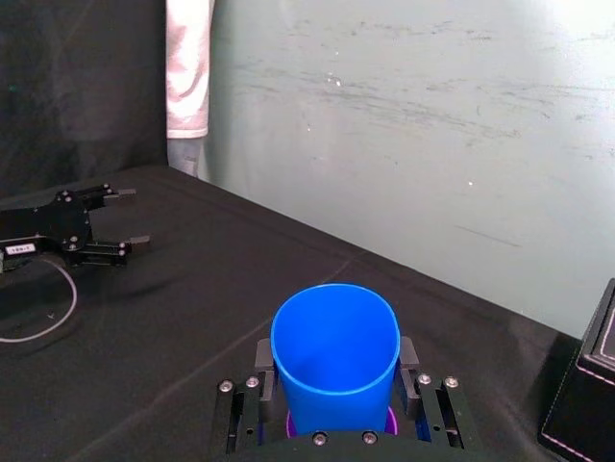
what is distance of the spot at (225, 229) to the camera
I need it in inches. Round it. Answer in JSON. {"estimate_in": 23}
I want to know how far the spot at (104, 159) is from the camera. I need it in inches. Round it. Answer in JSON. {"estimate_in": 31}
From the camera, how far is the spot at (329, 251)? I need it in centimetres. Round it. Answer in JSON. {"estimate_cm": 54}
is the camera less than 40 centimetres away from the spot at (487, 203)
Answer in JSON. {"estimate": false}
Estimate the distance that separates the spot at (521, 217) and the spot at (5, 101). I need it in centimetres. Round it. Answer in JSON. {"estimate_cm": 89}
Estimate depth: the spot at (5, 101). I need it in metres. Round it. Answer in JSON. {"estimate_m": 0.63}
